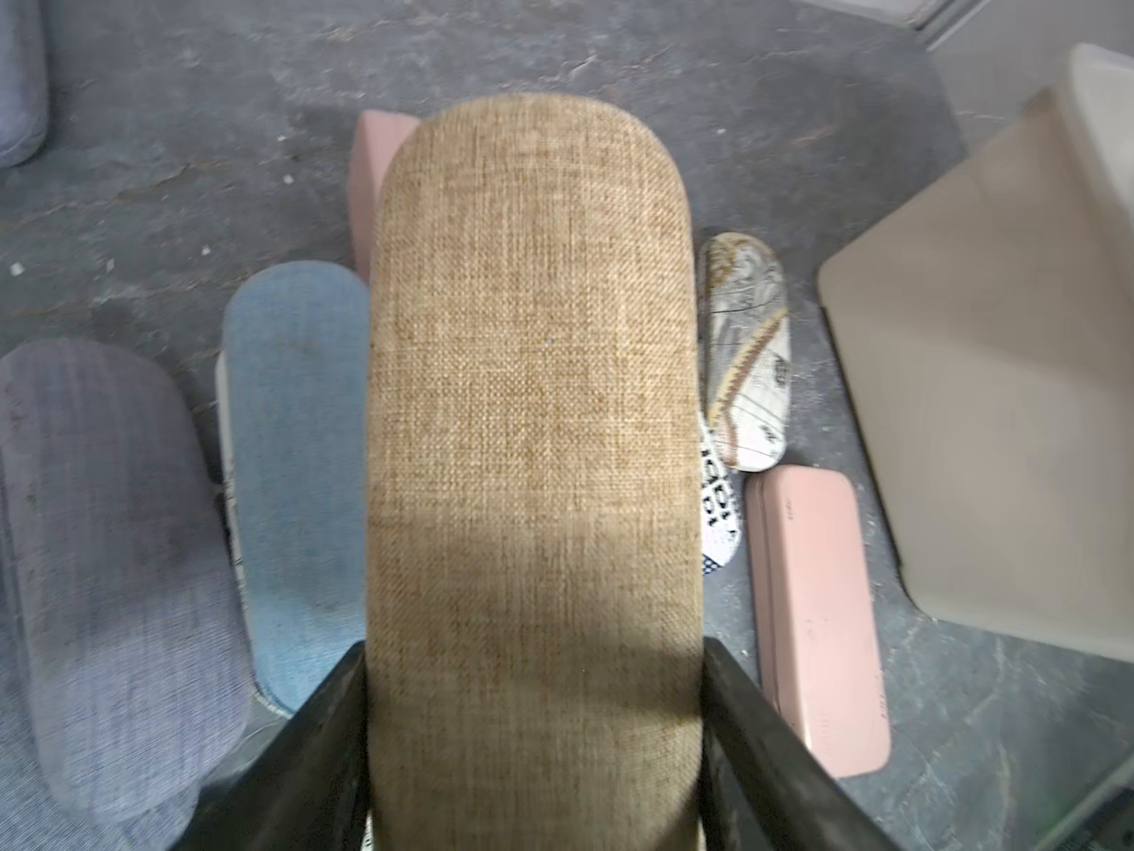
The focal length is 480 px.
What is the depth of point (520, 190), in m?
0.08
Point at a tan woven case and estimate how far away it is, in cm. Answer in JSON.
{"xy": [534, 406], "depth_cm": 8.0}
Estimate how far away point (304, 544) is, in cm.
17.4
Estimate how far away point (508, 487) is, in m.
0.08
